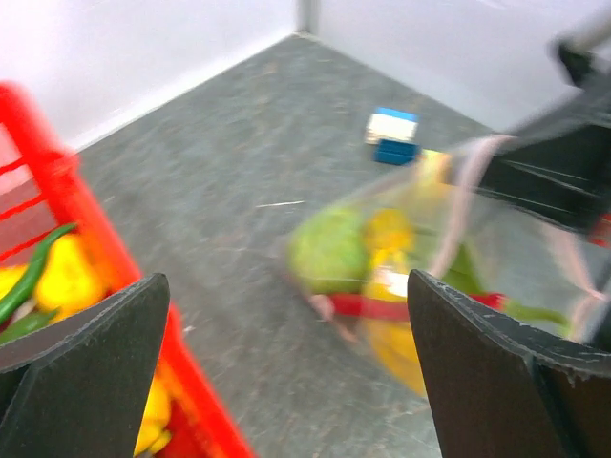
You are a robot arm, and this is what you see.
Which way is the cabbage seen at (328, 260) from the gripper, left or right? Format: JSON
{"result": "right"}
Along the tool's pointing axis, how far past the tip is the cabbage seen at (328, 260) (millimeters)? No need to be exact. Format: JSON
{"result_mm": 148}
